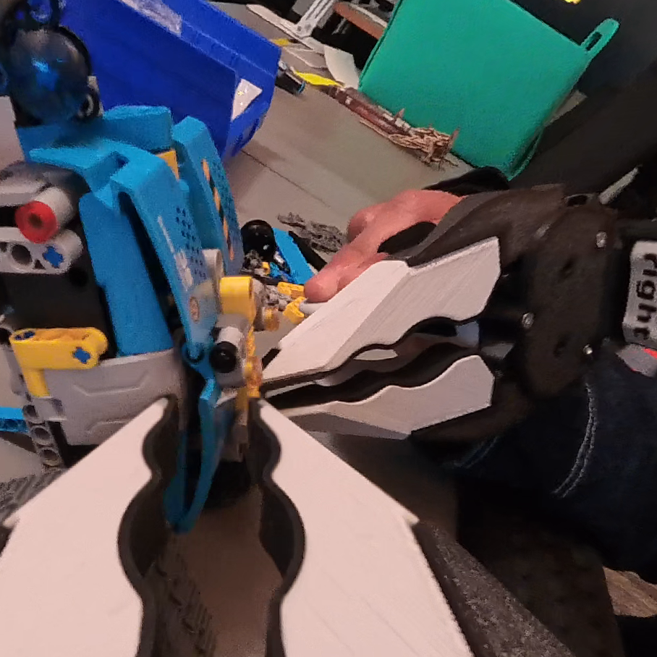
Of the spot at (x=386, y=255) and the spot at (x=557, y=161), the camera is farther from the spot at (x=557, y=161).
The actual distance between the spot at (x=585, y=616) and the spot at (x=468, y=201) is close to 244 millimeters.
In this photo, of the spot at (x=585, y=616) and the spot at (x=490, y=327), the one closer to the camera is the spot at (x=490, y=327).
The photo places the spot at (x=403, y=136) at a depth of 1253 millimeters.
Taking depth into account, the spot at (x=557, y=161) and the spot at (x=403, y=136) are 302 millimeters apart.
Looking at the spot at (x=249, y=196) and the spot at (x=468, y=201), what sits nearer the lens is the spot at (x=468, y=201).
